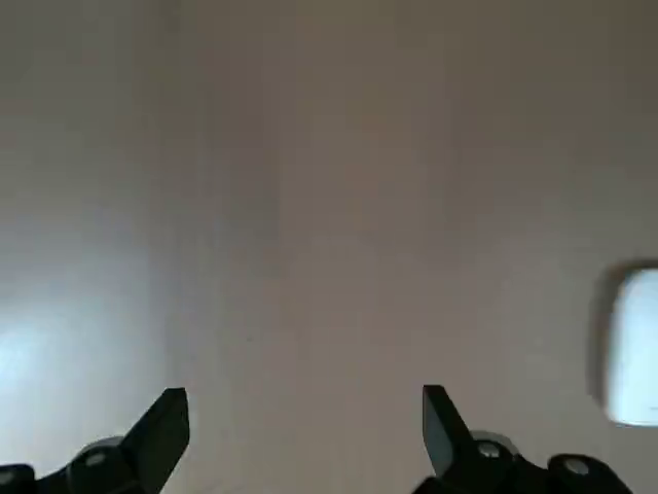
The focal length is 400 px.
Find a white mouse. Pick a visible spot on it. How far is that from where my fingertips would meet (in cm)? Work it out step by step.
Where the fingertips would meet: at (308, 388), depth: about 15.6 cm
White mouse: at (632, 345), depth: about 25.4 cm
Ahead = object depth - fingertip depth = 25.4 - 15.6 = 9.8 cm
Right of the fingertips: about 20.3 cm
Down from the fingertips: about 0.7 cm
Total distance = sqrt(ahead^2 + right^2 + down^2) = sqrt(9.8^2 + 20.3^2 + 0.7^2) = 22.6 cm
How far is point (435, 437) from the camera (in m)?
0.12
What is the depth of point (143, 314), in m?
0.28
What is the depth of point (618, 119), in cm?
24.2
